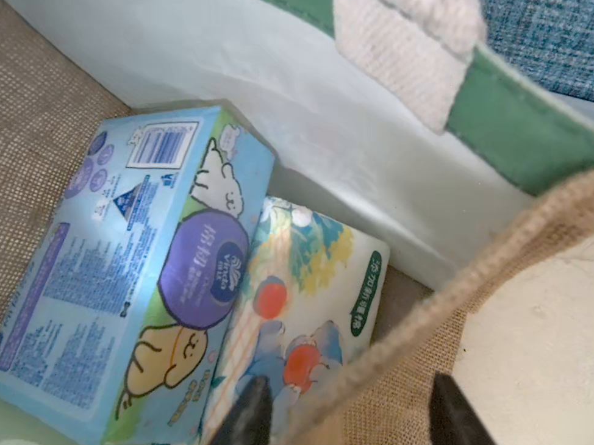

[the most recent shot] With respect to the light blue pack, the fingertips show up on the right side of the frame.
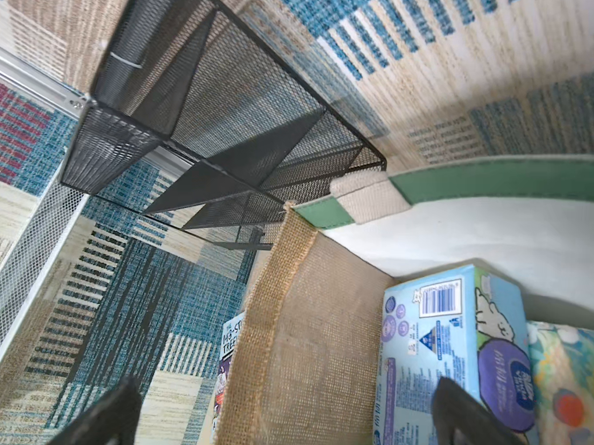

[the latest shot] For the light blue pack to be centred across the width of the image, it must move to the left.
